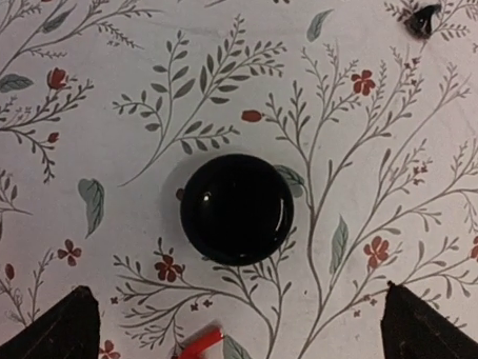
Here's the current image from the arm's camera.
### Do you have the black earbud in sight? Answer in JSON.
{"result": true}

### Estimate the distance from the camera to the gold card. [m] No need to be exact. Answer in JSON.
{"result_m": null}

